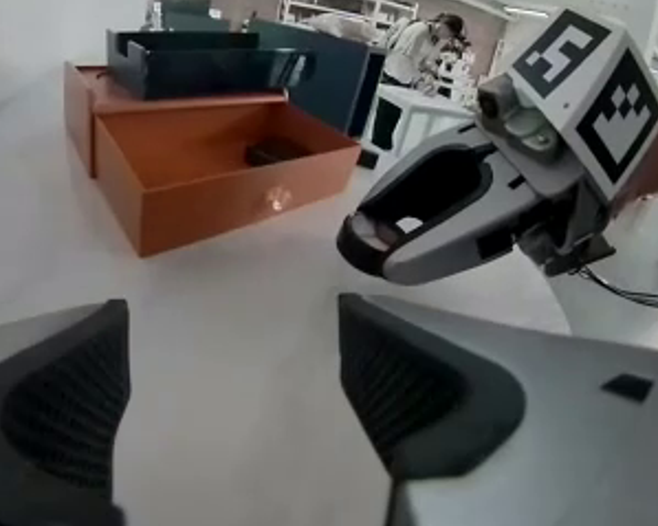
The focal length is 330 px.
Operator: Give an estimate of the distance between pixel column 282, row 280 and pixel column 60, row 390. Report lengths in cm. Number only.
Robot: 18.6
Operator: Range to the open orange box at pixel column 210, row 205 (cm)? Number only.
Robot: 22.4
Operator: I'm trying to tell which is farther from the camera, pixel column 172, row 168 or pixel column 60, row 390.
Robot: pixel column 172, row 168
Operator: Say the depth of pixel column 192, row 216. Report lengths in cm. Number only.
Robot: 21.8
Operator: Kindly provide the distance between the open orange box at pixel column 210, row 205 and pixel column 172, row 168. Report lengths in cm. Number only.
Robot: 11.3
